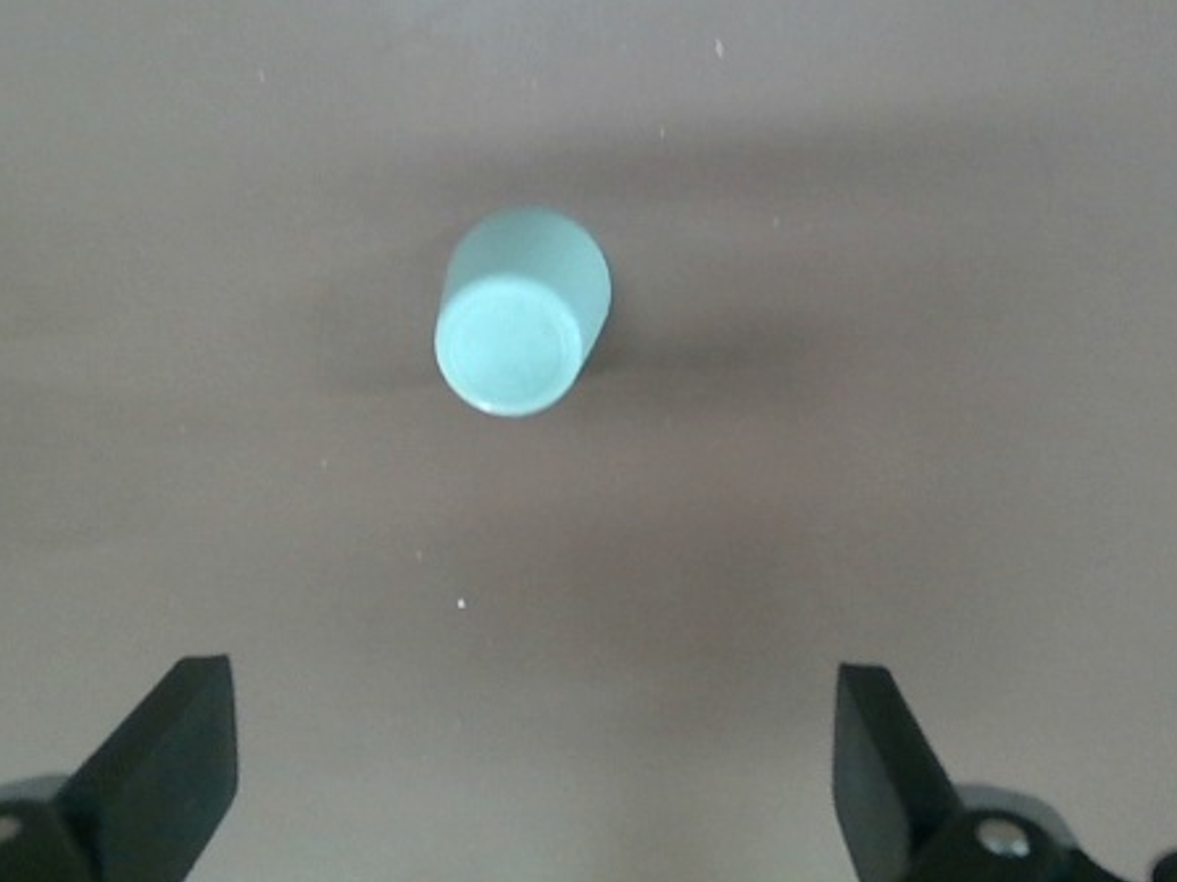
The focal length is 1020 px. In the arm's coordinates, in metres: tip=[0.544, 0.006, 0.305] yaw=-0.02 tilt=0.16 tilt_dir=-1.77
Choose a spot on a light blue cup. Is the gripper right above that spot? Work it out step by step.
Light blue cup: pixel (527, 298)
Going straight down, the gripper lands at: (599, 276)
Offset right in the image ≈ -0.025 m
Offset up in the image ≈ 0.004 m
Image right, in the arm's axes = (cos(yaw), sin(yaw)) = (cos(-0.02), sin(-0.02)) = (1.000, -0.020)
Image up, in the arm's axes = (-sin(yaw), cos(yaw)) = (0.020, 1.000)
Move = offset right × image right + offset up × image up = -0.025 × (1.000, -0.020) + 0.004 × (0.020, 1.000) = (-0.025, 0.005) m
Target = tip + move = (0.544, 0.006) + (-0.025, 0.005) = (0.519, 0.011) m
Distance to move = √((-0.025)² + 0.005²) = 0.025 m
Lined up (within 0.02 m)? 0.025 ≥ 0.02, so no
